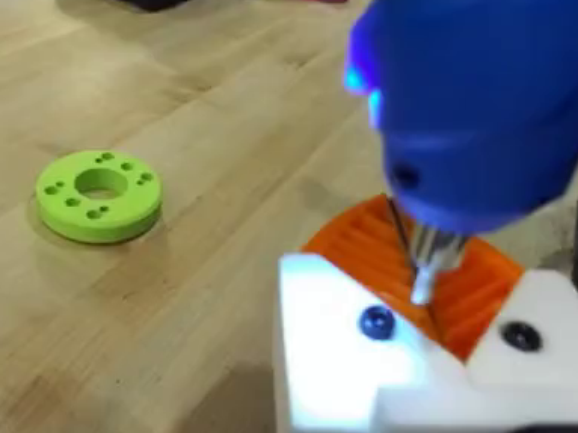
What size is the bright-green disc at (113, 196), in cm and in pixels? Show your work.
True size ≈ 8.5 cm
Endpoints: (35, 196), (160, 196)
Size in the image = 160 - 35 = 125 px
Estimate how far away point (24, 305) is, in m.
0.33
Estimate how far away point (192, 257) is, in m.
0.39
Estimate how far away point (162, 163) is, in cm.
46.8
